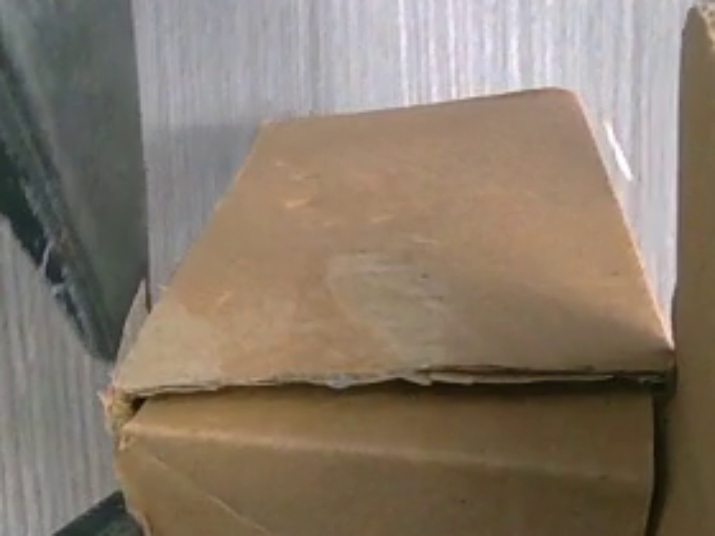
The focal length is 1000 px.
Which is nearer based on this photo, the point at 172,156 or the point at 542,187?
the point at 542,187

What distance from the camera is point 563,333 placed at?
11.1cm

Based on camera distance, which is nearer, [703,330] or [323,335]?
[703,330]

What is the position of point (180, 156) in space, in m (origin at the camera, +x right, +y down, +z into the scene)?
(-0.041, -0.025, 0.240)

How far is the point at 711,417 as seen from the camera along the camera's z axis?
0.08 m

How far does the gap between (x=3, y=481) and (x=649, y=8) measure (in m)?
0.28

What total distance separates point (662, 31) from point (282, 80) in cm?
18.7

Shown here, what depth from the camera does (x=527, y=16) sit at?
328 mm

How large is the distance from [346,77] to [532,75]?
82 millimetres

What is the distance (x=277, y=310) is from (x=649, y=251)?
0.29 metres

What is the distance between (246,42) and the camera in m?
0.25

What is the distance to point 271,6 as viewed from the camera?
0.26 meters

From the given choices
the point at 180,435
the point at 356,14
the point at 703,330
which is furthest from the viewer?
the point at 356,14

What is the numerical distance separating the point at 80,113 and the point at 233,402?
0.05 metres

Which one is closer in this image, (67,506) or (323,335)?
(323,335)

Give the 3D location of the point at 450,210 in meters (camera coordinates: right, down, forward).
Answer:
(0.014, -0.008, 0.149)

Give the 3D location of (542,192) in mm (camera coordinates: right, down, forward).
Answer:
(28, -11, 152)

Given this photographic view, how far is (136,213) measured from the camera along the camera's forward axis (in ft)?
0.51

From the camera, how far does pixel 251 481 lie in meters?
0.11

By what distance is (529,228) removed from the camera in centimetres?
14.0

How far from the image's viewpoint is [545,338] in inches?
4.35

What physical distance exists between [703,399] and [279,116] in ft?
0.62

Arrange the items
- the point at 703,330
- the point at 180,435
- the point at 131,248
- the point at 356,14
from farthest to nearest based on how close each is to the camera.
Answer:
the point at 356,14 > the point at 131,248 > the point at 180,435 > the point at 703,330
